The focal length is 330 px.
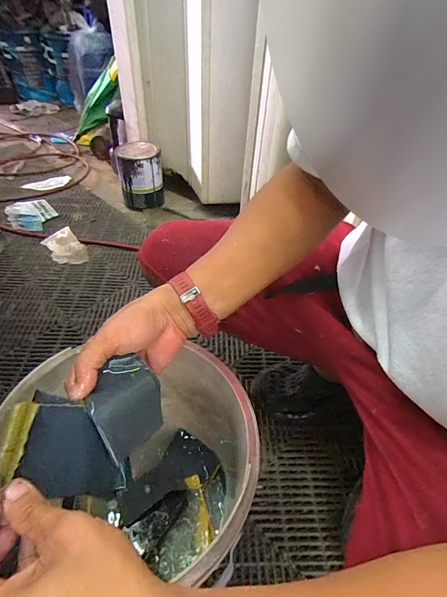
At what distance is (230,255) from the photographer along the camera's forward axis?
1.193 ft

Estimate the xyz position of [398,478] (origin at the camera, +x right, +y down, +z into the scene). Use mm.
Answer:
(162, 166, 304)

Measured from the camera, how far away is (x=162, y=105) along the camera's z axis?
1.249 metres

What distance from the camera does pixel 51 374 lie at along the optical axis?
42.6 cm

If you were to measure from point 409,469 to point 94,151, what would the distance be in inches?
67.51

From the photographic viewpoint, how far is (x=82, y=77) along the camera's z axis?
1.984 meters

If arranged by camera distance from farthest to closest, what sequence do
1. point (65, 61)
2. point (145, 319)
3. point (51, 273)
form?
point (65, 61) → point (51, 273) → point (145, 319)

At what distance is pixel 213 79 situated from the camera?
91.3 cm

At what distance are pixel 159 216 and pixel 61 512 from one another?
1138mm

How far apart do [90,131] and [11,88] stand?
2.765ft

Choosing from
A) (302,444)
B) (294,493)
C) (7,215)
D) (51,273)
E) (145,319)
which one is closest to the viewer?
(145,319)

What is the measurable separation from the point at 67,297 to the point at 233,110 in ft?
2.420

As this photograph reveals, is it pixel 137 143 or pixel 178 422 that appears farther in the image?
pixel 137 143

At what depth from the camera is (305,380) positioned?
0.676m

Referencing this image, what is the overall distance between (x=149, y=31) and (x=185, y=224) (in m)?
0.917

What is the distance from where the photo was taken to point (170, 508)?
535mm

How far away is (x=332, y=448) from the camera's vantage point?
0.671 metres

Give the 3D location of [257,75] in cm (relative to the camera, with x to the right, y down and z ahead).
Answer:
(8.4, -54.6, 80.7)

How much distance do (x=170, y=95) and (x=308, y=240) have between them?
115.2 centimetres

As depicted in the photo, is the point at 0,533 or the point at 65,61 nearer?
the point at 0,533

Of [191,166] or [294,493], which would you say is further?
[191,166]

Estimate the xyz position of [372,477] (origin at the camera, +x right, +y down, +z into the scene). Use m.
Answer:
(0.148, 0.178, 0.328)

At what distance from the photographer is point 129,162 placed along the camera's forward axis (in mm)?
1155
